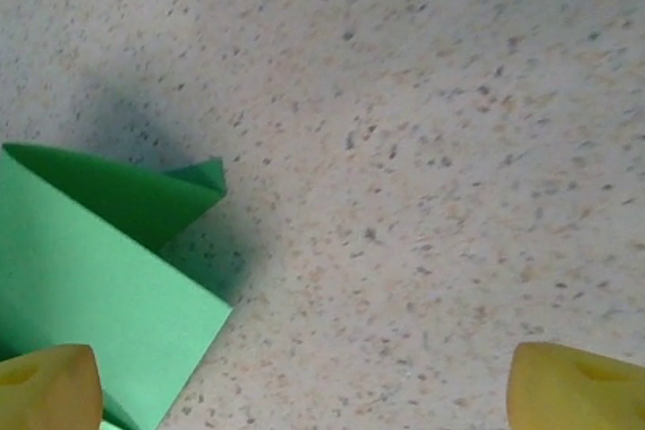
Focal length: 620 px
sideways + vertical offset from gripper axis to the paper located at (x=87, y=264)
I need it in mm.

Shift 75 mm left and 64 mm down.

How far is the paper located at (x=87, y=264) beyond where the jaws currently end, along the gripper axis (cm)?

11.1 cm in the pointing direction.

